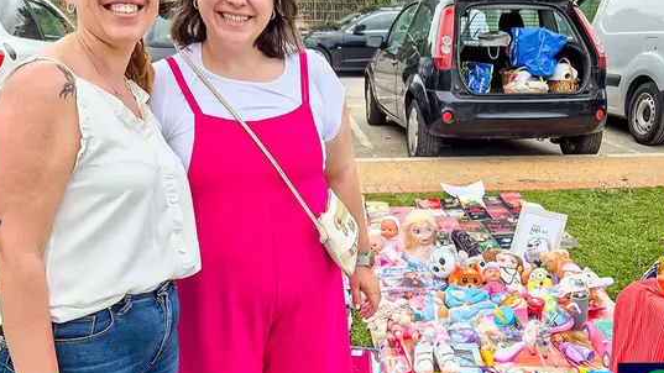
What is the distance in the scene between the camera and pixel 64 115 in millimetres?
1216

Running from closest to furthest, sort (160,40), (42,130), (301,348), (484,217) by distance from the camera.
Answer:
(42,130) → (301,348) → (484,217) → (160,40)

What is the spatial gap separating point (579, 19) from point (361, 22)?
6.80 m

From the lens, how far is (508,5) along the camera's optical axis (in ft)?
19.1

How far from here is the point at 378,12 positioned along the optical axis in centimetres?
1257

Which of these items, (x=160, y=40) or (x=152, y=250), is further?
(x=160, y=40)

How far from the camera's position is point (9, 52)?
5837 millimetres

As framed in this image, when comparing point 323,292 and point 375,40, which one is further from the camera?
point 375,40

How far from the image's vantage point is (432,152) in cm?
624

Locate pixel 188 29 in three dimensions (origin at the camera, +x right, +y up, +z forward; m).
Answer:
(-0.36, 0.40, 1.73)

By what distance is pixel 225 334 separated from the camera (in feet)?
5.31

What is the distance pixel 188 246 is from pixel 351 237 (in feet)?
1.52

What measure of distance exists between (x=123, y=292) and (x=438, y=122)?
15.7 feet

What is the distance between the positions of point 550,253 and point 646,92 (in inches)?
162

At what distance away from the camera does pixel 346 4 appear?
1654cm

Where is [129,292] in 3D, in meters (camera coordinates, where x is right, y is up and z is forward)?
(-0.39, -0.20, 1.31)

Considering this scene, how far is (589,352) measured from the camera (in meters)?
3.03

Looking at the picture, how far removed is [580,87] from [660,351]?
417 centimetres

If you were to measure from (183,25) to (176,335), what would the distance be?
0.77 m

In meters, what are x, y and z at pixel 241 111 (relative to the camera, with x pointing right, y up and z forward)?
(-0.21, 0.18, 1.60)

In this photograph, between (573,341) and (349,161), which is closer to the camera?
(349,161)

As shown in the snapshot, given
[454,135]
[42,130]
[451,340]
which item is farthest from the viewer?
[454,135]

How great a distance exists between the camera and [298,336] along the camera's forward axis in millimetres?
1699
